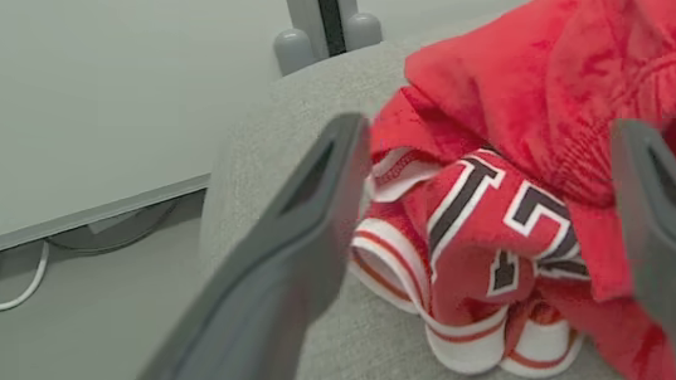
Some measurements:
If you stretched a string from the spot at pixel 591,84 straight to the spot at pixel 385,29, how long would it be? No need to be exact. 57 centimetres
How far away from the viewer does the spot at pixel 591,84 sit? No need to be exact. 16 centimetres
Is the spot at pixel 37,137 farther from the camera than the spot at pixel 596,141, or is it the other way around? the spot at pixel 37,137
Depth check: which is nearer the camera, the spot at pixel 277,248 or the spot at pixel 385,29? the spot at pixel 277,248
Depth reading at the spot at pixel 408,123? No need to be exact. 23 centimetres
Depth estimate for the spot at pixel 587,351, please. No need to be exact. 22 centimetres
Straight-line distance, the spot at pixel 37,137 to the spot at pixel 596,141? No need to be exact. 67 centimetres
